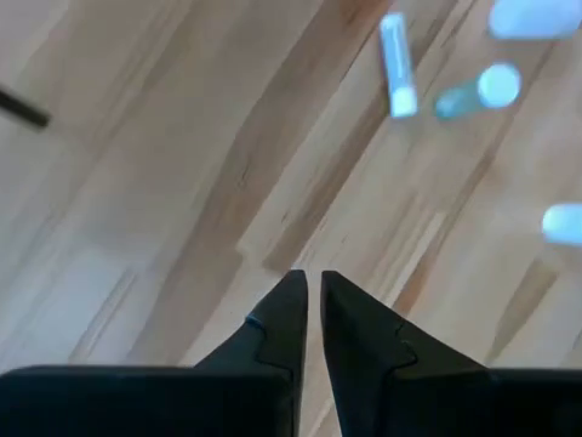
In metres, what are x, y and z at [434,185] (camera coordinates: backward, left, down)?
(-0.317, -0.115, -0.027)

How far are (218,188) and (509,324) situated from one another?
274 mm

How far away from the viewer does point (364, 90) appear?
29.9cm

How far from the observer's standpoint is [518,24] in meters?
0.30

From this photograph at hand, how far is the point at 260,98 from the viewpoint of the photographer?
0.28m

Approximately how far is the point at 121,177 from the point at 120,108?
4.6 cm

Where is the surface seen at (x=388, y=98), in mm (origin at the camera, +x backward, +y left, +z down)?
(-304, -75, -92)

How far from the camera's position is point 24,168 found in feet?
0.82

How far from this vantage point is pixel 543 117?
33.7 cm

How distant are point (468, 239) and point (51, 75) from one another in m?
0.33

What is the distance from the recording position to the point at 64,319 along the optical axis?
26.0 centimetres

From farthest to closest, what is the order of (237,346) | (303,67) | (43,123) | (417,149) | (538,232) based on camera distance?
(538,232), (417,149), (303,67), (43,123), (237,346)

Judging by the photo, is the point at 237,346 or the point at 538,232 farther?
the point at 538,232

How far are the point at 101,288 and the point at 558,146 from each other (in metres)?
0.39

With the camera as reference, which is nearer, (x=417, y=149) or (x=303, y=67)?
(x=303, y=67)

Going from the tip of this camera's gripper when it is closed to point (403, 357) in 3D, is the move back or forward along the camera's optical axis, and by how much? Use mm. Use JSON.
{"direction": "back", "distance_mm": 48}

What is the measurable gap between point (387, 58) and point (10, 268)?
30.2cm

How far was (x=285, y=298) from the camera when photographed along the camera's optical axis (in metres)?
0.09

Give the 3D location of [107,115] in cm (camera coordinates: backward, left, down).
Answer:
(-25.9, 12.3, -6.8)

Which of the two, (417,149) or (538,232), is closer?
(417,149)

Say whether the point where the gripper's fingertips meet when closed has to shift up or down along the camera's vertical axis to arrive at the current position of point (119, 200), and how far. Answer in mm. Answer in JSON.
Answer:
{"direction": "up", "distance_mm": 32}

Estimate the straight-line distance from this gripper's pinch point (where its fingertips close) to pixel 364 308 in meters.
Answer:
0.03

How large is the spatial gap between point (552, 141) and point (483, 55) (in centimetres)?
9.8

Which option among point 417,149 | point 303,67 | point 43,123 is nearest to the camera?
point 43,123

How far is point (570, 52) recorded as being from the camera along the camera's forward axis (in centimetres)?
34.0

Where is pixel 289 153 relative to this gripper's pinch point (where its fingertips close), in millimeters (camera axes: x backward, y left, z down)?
(-179, 10, -67)

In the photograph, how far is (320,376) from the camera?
305 millimetres
